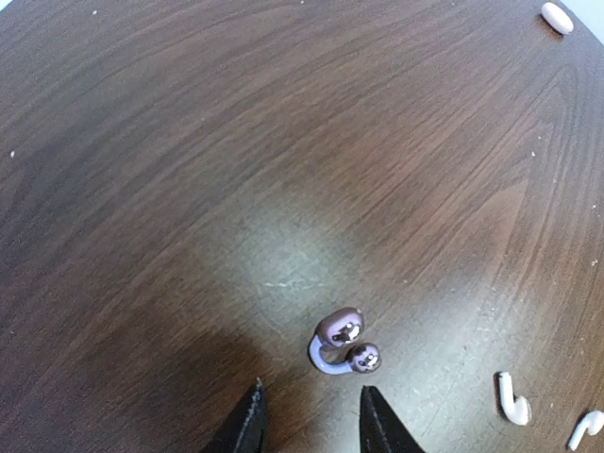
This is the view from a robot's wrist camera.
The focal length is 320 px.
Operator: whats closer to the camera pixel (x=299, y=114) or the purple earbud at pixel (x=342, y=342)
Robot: The purple earbud at pixel (x=342, y=342).
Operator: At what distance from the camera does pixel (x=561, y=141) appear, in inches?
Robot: 7.5 inches.
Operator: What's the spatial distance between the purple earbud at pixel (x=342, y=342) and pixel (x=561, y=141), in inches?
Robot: 9.0 inches.
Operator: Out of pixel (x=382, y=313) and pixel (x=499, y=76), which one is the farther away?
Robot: Pixel (x=499, y=76).
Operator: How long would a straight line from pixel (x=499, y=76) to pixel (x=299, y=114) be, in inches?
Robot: 6.7 inches.
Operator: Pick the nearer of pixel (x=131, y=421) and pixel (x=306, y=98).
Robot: Pixel (x=131, y=421).
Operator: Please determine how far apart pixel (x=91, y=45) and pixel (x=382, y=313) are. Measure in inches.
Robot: 9.3 inches.
